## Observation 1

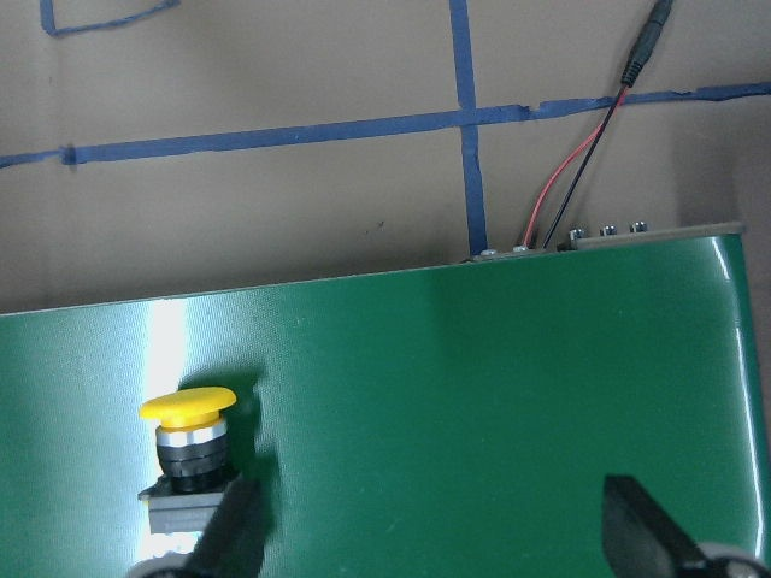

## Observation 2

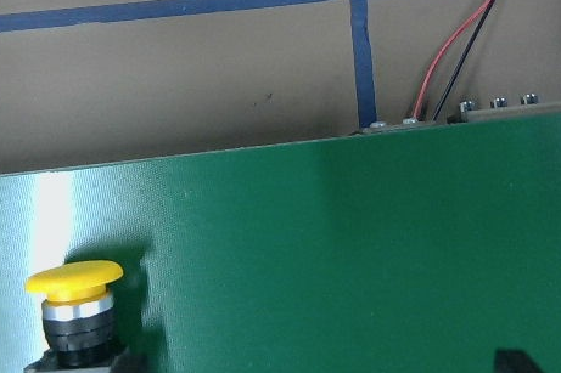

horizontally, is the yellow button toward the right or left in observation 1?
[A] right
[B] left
B

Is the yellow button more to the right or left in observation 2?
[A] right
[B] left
B

